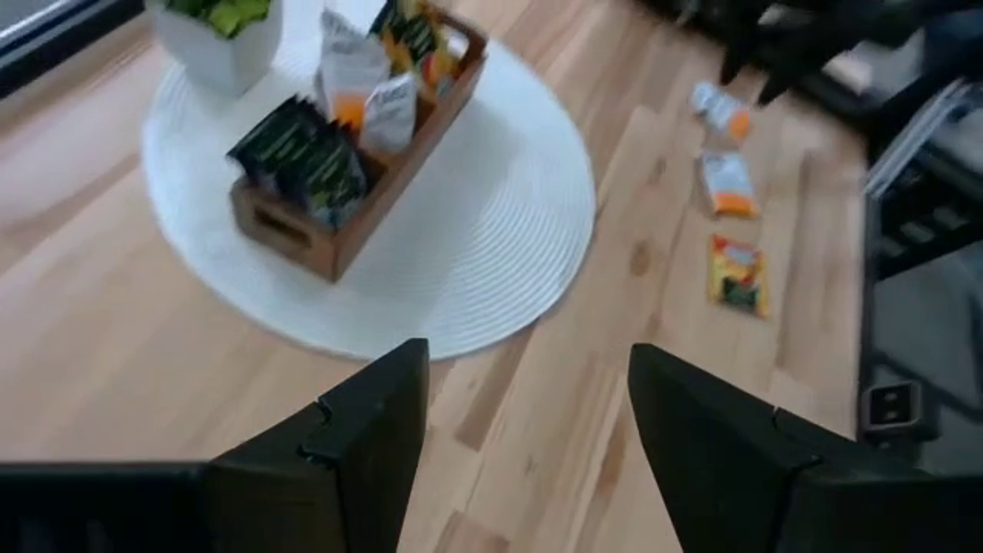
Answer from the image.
**As seen by the hand camera, should the hand move up or down to line up on the white sachet near (387, 123)?**
up

**As seen by the hand camera, should the hand move up or down to line up on the white pot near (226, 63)?**
up

**Estimate how far the white pot sits to the left or right of the gripper tips. Give it in millimetres.**
left by 206

**Would a 120mm advance of the TCP along its approach vector fall short of the white sachet near (387, 123)?**
Yes.

**How far back from the lens is the wooden tray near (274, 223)? Give it in millimetres. Leave out the unit.**
330

**How far to the left or right of where the gripper is pointing is the wooden tray? Give it in millimetres.**
left by 158

